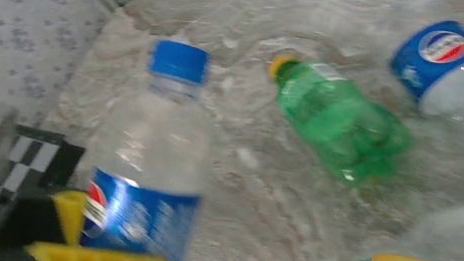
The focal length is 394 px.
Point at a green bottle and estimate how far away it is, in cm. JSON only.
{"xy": [334, 123], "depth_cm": 28.6}
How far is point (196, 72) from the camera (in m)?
0.193
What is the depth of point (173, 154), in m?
0.187
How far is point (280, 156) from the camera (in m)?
0.370
